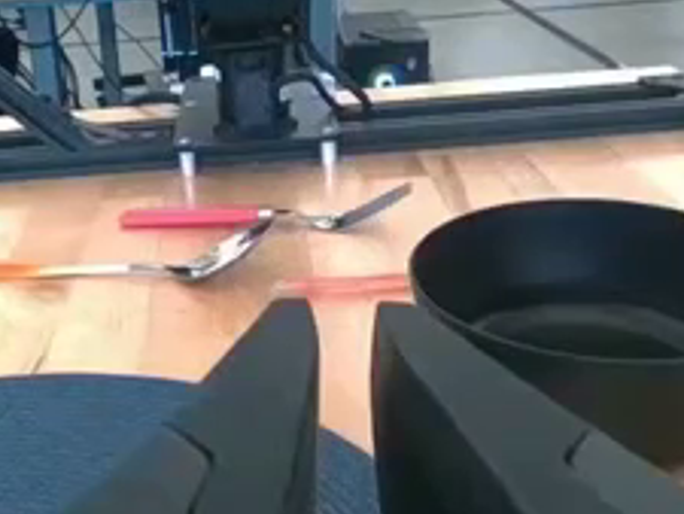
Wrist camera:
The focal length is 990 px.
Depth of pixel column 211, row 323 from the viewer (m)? The camera is 0.519 metres from pixel column 211, row 323.
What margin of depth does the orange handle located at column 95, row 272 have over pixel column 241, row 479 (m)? About 0.513 metres further away.
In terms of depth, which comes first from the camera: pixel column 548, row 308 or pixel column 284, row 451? The nearer one is pixel column 284, row 451.
